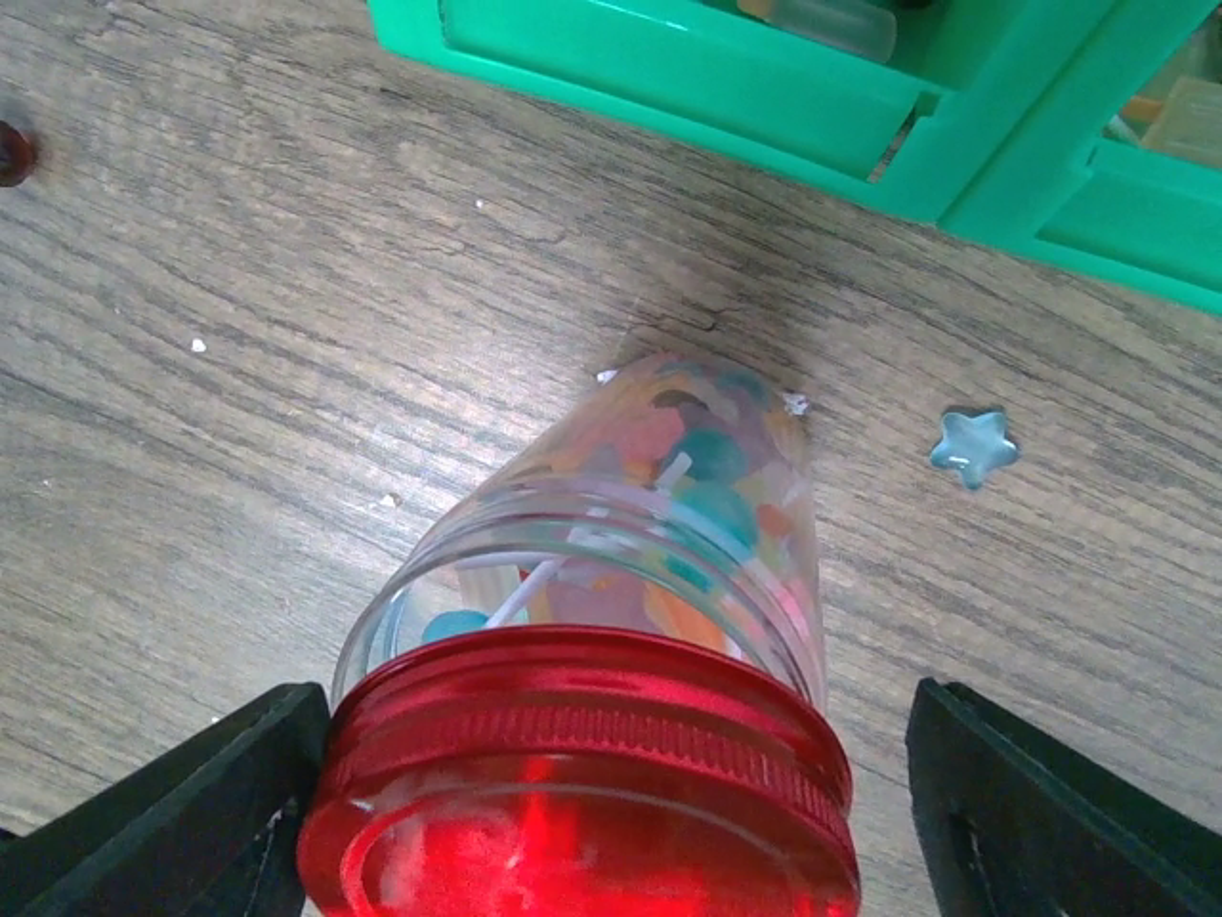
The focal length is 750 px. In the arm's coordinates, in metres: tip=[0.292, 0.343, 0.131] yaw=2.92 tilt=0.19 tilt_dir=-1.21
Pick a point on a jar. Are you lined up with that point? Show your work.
Jar: at (579, 730)
Going straight down, the gripper lands at: (619, 727)
Error right in the picture ≈ -0.001 m
Error up in the picture ≈ 0.015 m
Picture right, in the arm's axes = (cos(yaw), sin(yaw)) = (cos(2.92), sin(2.92)) = (-0.976, 0.220)
Picture up, in the arm's axes = (-sin(yaw), cos(yaw)) = (-0.220, -0.976)
Move = error right · picture right + error up · picture up = -0.001 · (-0.976, 0.220) + 0.015 · (-0.220, -0.976) = (-0.002, -0.015) m
New position = tip + move = (0.292, 0.343) + (-0.002, -0.015) = (0.290, 0.328) m
Distance to move = √((-0.002)² + (-0.015)²) = 0.015 m
Lined up (within 0.02 m)? 0.015 < 0.02, so yes
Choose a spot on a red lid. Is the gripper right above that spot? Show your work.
Red lid: at (520, 772)
Going straight down, the gripper lands at: (619, 727)
Error right in the picture ≈ -0.007 m
Error up in the picture ≈ 0.012 m (measured in the arm's xy plane; from this camera angle, the point appears below the landing spot)
Picture right, in the arm's axes = (cos(yaw), sin(yaw)) = (cos(2.92), sin(2.92)) = (-0.976, 0.220)
Picture up, in the arm's axes = (-sin(yaw), cos(yaw)) = (-0.220, -0.976)
Move = error right · picture right + error up · picture up = -0.007 · (-0.976, 0.220) + 0.012 · (-0.220, -0.976) = (0.004, -0.013) m
New position = tip + move = (0.292, 0.343) + (0.004, -0.013) = (0.296, 0.330) m
Distance to move = √(0.004² + (-0.013)²) = 0.014 m
Lined up (within 0.02 m)? 0.014 < 0.02, so yes
